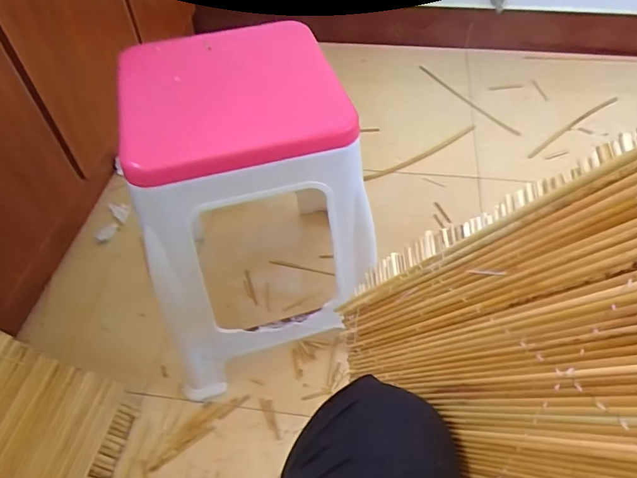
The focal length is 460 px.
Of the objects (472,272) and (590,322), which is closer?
(590,322)

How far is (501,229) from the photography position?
0.313 m

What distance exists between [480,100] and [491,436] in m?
1.113

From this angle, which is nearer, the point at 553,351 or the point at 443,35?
the point at 553,351

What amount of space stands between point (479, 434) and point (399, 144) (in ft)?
3.027

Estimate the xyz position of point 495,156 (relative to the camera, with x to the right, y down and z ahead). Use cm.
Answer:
(42.3, -19.8, 111.1)

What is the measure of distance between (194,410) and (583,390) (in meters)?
0.634

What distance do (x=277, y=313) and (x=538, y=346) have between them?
24.53 inches

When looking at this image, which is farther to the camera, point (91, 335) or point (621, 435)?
point (91, 335)

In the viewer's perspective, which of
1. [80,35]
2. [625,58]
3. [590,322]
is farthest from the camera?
[625,58]

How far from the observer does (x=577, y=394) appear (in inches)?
9.81

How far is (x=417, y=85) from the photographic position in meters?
1.314

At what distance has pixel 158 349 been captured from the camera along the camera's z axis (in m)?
0.844

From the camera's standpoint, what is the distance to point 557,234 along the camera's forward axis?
27.1 centimetres

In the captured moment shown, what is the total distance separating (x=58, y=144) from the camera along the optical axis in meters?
0.900

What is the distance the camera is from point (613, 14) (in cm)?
131.1

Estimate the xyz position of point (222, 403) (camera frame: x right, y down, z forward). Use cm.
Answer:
(-15.7, 27.0, 76.1)

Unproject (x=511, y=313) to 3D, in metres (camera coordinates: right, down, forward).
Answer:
(0.126, 0.048, 0.303)

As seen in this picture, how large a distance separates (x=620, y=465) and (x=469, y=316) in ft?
0.445

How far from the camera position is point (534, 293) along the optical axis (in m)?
0.285

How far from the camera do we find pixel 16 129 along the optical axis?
800mm

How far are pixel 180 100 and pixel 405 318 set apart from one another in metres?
0.369

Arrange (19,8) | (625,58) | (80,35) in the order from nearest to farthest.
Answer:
(19,8) < (80,35) < (625,58)
